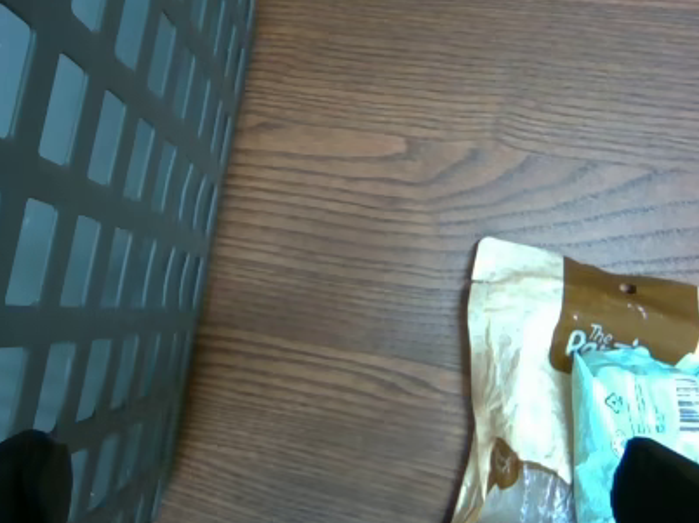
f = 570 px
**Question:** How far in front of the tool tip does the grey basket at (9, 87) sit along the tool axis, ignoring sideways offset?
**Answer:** About 0.054 m.

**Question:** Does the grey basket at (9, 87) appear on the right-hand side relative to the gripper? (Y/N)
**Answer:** N.

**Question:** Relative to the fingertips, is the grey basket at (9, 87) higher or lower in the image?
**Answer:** Higher.

